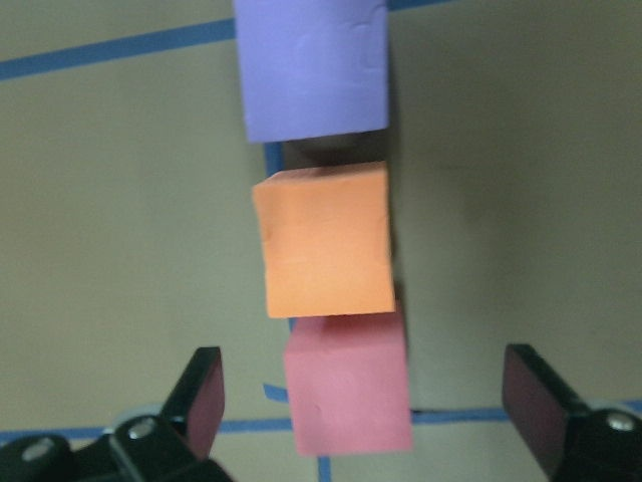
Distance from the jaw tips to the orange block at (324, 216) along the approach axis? ~4.4 centimetres.
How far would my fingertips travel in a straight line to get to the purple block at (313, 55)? ~11.7 centimetres.
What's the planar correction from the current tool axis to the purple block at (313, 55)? Left: 1.9 centimetres, then up: 10.4 centimetres.
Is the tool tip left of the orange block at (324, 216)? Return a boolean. False
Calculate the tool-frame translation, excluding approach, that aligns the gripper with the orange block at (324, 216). Left: 1.4 centimetres, then up: 4.0 centimetres.
